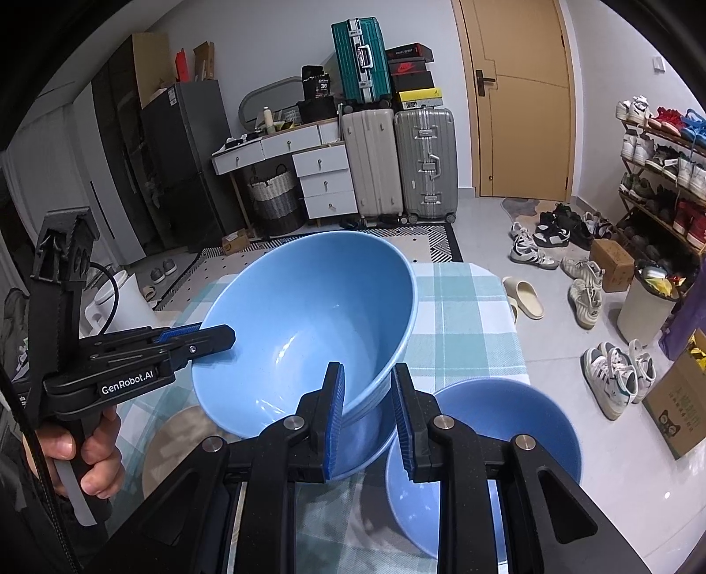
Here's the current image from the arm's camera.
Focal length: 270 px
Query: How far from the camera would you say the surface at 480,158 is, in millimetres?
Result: 1991 millimetres
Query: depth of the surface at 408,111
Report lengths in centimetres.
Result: 141.1 centimetres
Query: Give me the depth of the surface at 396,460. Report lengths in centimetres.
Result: 21.2 centimetres
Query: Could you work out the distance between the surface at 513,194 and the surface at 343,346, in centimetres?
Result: 260.9 centimetres
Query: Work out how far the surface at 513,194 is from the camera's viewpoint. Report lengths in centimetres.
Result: 213.3 centimetres
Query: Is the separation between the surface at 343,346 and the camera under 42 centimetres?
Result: yep
